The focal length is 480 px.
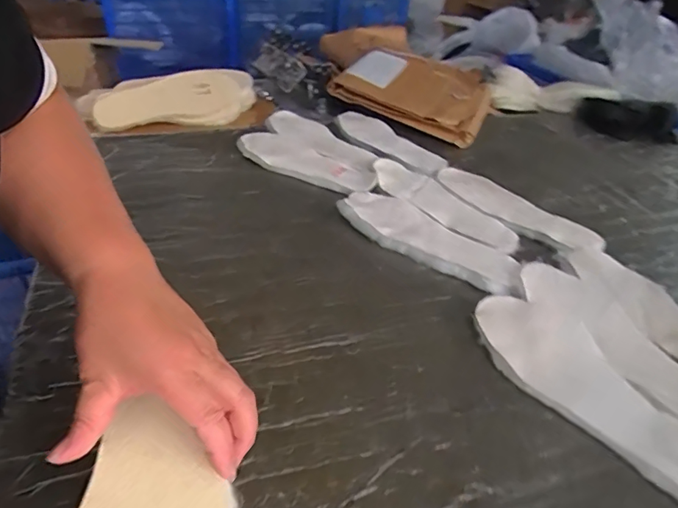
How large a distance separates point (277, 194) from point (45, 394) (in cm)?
41.7

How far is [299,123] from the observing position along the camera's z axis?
0.882 m

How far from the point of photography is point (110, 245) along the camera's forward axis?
1.070 feet

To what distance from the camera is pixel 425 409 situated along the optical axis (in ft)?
1.384

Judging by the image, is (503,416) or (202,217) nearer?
(503,416)

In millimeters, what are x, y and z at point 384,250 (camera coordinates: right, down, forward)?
(58, -4, 615)

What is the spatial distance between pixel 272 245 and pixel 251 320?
0.149 m

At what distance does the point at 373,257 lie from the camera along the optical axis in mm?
609

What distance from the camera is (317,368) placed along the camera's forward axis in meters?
0.448

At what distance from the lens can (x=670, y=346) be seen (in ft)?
1.616

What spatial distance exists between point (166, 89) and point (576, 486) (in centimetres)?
90.1

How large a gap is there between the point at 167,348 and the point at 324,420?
16.1 cm

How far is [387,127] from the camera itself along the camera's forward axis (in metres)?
0.923

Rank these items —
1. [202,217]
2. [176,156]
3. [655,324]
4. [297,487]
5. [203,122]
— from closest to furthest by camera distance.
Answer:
[297,487], [655,324], [202,217], [176,156], [203,122]

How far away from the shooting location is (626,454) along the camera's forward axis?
0.389 m

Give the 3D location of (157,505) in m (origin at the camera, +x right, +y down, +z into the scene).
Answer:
(-0.111, 0.153, 0.293)

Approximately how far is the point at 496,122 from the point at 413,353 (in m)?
0.741

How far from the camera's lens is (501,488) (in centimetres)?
36.4

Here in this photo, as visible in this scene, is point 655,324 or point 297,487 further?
point 655,324

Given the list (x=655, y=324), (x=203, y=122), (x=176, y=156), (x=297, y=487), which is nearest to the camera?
(x=297, y=487)

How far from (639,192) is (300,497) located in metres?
0.767

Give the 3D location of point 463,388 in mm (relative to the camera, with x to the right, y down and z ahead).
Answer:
(116, 125, 448)

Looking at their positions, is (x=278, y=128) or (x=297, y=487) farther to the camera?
(x=278, y=128)
